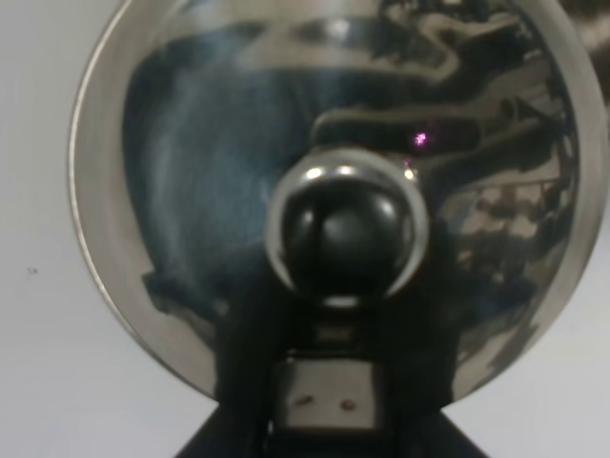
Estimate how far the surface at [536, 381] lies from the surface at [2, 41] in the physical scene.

293 millimeters

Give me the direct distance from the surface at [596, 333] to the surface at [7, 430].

288 millimeters

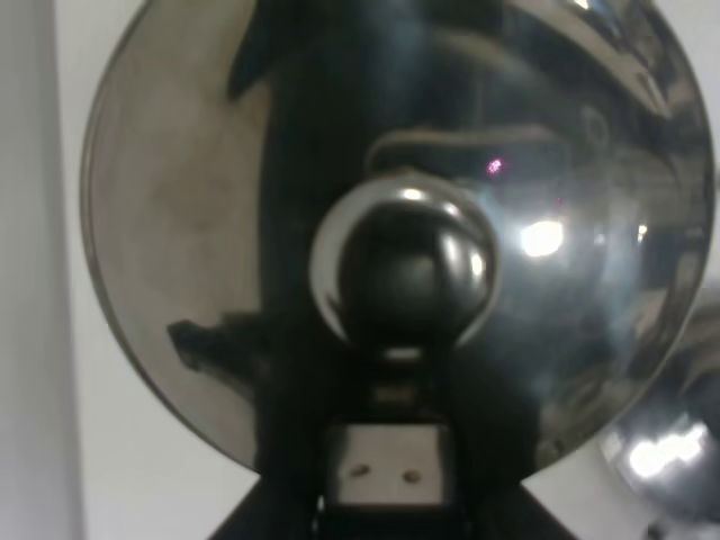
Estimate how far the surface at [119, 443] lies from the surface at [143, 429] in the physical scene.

22 millimeters

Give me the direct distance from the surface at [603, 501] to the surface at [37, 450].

325 millimeters

